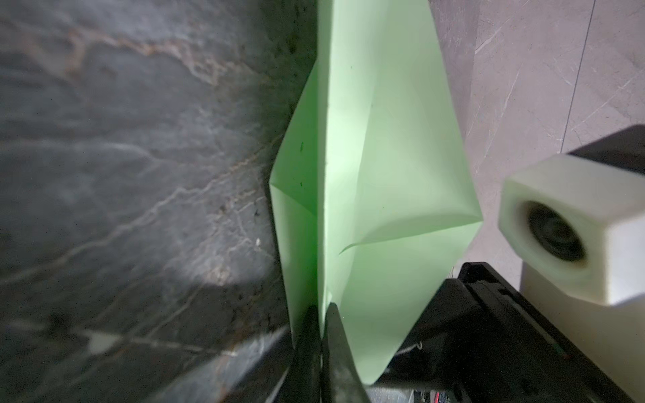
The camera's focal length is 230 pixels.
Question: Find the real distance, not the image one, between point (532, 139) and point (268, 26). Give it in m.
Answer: 0.674 m.

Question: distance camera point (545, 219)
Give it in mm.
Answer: 78 mm.

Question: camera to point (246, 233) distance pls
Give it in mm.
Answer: 65 mm.

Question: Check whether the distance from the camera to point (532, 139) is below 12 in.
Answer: No.

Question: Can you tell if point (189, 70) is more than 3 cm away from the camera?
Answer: Yes.

